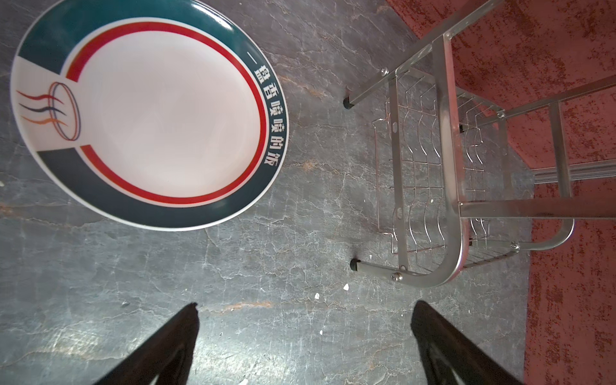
1. Depth-wise, which is further back, the spot at (226, 25) or the spot at (559, 23)?
the spot at (559, 23)
2. Which is the more distant of the spot at (561, 87) and the spot at (125, 183)?
the spot at (561, 87)
3. Is the spot at (535, 96) or the spot at (156, 100) the nearer one?
the spot at (156, 100)
4. Between the spot at (453, 120) and the spot at (561, 87), how far is it, in cm?
50.6 centimetres
